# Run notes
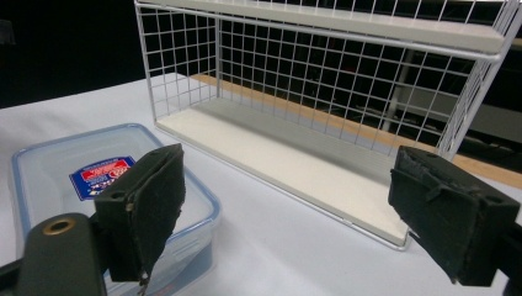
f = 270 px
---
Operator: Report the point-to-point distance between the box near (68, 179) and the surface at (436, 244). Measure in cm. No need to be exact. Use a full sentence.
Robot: The actual distance between the box near (68, 179) and the surface at (436, 244) is close to 26 cm.
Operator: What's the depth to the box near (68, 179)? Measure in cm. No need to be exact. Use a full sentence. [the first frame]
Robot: The estimated depth of the box near (68, 179) from the camera is 22 cm.
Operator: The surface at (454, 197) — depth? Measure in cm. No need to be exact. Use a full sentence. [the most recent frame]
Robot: The camera's distance to the surface at (454, 197) comes out to 7 cm.
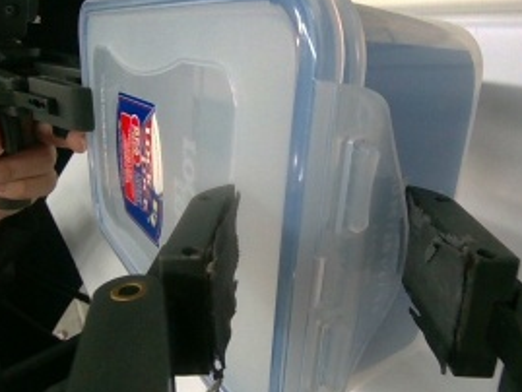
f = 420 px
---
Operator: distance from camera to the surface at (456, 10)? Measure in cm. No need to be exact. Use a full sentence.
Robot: The camera is separated from the surface at (456, 10) by 20 cm.
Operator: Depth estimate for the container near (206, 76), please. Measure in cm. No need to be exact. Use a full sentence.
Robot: From where the picture was taken, the container near (206, 76) is about 12 cm away.
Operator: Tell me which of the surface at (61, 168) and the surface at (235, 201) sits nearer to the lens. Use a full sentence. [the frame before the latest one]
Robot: Weighing the surface at (61, 168) against the surface at (235, 201) for camera distance, the nearer is the surface at (61, 168).
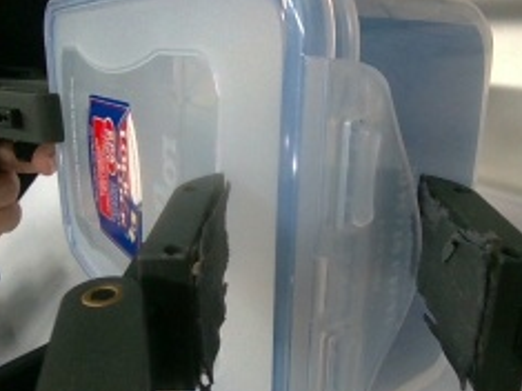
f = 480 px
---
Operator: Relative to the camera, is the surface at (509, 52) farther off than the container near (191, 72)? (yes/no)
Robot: Yes
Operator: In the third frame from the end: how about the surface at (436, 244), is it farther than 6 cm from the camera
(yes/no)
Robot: Yes
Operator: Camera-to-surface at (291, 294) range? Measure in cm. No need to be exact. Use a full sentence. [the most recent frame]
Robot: The camera sees the surface at (291, 294) at a depth of 8 cm.
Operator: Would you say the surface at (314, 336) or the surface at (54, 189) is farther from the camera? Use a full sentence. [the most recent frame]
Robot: When the surface at (314, 336) and the surface at (54, 189) are compared by camera distance, the farther is the surface at (54, 189).
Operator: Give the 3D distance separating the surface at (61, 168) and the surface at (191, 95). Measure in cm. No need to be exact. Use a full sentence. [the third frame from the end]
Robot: The surface at (61, 168) and the surface at (191, 95) are 37 cm apart.
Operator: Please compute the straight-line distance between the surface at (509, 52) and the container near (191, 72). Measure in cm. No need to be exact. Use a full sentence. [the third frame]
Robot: The real-world distance between the surface at (509, 52) and the container near (191, 72) is approximately 17 cm.
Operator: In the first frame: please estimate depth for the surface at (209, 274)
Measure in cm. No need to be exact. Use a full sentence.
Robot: From where the picture was taken, the surface at (209, 274) is about 23 cm away.
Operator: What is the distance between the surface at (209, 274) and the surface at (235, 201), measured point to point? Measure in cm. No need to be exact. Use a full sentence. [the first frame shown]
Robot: The direct distance between the surface at (209, 274) and the surface at (235, 201) works out to 10 cm.
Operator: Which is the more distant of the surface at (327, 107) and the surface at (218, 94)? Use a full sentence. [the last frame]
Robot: Of the pair the surface at (327, 107) and the surface at (218, 94), the one farther out is the surface at (218, 94).
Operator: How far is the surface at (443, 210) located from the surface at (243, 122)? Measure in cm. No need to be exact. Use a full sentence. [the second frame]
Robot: Taking depth into account, the surface at (443, 210) and the surface at (243, 122) are 5 cm apart.
